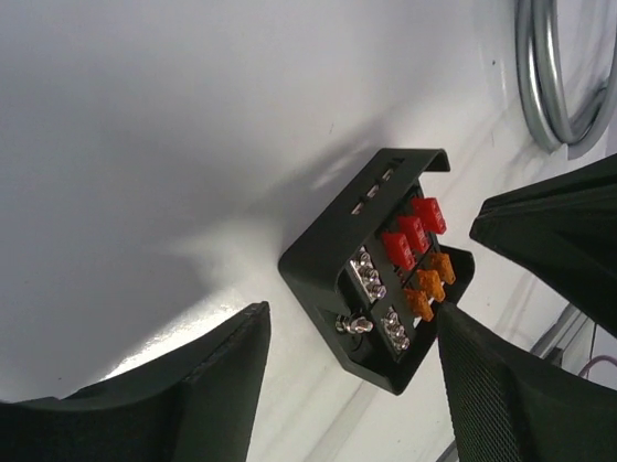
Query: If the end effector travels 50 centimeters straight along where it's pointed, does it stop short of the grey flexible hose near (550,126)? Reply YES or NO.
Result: NO
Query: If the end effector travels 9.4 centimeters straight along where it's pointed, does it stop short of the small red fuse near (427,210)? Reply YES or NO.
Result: NO
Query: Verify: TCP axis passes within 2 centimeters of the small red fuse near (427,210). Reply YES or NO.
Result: NO
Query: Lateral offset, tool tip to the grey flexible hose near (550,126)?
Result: Right: 6.5 inches
